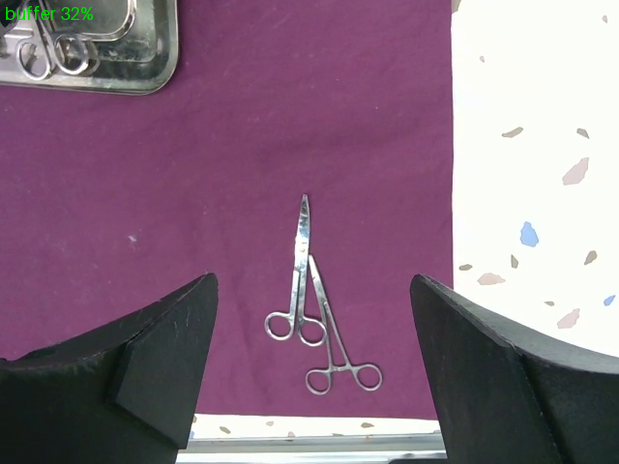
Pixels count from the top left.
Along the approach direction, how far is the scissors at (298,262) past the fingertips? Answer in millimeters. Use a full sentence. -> The remaining forward travel before the fingers are even with the scissors at (298,262) is 104 mm.
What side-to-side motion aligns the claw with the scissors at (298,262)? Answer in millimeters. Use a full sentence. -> The left-right offset of the scissors at (298,262) with respect to the end effector is 14 mm to the left.
